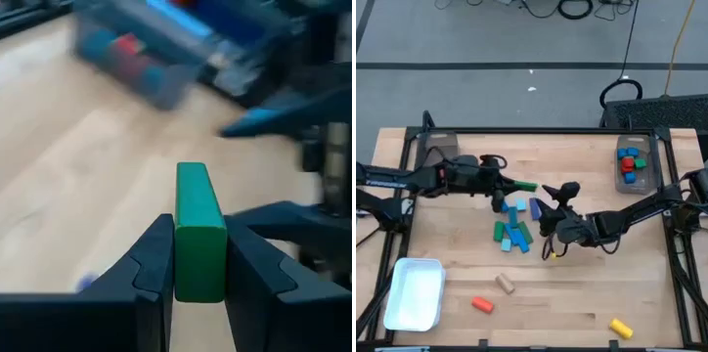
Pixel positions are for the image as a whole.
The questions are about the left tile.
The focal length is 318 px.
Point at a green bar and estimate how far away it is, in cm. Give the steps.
Position in the image: (199, 232)
Opposite edges: (175, 232), (227, 232)
Apparent size = 227 - 175 = 52 px
True size ≈ 1.4 cm
Distance = focal length × true size / apparent size = 318 × 1.4 / 52 = 8.6 cm
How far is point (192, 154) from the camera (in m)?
0.43
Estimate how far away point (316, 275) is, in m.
0.07
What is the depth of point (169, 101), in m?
0.47
